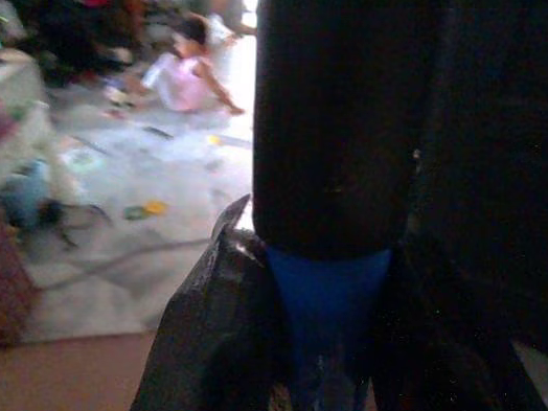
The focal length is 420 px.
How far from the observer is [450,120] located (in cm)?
83.4

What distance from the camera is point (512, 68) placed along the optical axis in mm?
741

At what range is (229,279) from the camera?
6.3 cm

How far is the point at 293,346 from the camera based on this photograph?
0.246 ft

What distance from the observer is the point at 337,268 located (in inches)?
2.61

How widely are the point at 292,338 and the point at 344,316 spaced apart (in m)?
0.010

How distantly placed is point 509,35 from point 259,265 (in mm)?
825

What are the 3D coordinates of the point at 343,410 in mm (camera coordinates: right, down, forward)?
(13, 38, 80)

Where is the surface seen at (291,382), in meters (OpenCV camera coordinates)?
(0.003, 0.032, 0.077)

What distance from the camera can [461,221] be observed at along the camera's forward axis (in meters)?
0.927

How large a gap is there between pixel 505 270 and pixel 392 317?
1007 millimetres

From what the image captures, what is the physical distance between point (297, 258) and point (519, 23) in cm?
81.9

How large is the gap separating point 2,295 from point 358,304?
116.1 cm

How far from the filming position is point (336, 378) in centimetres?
7.8

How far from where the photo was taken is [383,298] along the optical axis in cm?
7.3

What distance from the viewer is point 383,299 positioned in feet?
0.239

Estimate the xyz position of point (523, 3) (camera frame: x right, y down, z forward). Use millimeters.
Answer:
(412, -334, 683)

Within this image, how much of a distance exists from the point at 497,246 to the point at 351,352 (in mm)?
969
